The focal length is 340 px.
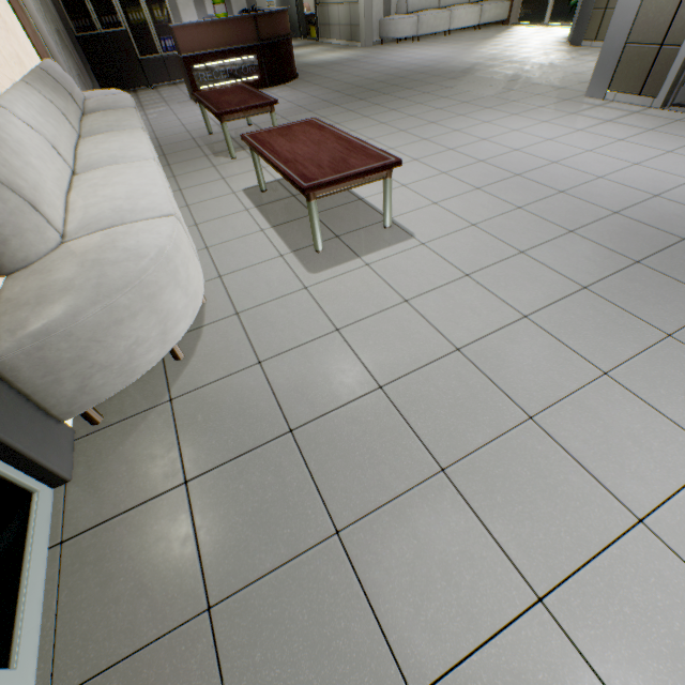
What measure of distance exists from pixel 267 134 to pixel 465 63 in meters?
6.93

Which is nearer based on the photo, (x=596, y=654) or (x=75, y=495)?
(x=596, y=654)

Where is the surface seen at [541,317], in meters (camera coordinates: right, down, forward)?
(1.17, -0.15, 2.02)

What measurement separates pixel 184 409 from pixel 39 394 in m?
0.59

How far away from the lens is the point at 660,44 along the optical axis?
13.5 ft

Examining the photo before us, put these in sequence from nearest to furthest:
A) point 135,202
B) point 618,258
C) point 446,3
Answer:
point 135,202
point 618,258
point 446,3

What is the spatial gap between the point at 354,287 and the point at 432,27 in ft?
41.8

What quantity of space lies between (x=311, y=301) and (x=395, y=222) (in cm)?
120

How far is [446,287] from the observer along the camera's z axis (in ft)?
7.49

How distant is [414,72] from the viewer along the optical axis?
24.3ft

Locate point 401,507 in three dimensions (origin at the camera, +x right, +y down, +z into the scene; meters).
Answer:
(0.24, 0.66, 1.36)

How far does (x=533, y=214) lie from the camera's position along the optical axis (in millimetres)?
2836

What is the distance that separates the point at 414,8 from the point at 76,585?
1493 centimetres

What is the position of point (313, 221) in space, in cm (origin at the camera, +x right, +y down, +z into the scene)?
(-22, -89, 252)

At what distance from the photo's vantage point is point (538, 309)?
6.76 ft

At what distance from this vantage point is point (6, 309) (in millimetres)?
1448

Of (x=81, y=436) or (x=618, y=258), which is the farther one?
(x=618, y=258)

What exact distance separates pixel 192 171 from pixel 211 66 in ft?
14.2

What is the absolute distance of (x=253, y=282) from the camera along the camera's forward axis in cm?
252

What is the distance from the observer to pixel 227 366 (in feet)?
6.44

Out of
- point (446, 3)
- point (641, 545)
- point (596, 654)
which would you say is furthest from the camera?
point (446, 3)

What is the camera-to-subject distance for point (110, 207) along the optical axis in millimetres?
2090

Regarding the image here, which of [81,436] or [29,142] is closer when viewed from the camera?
[81,436]
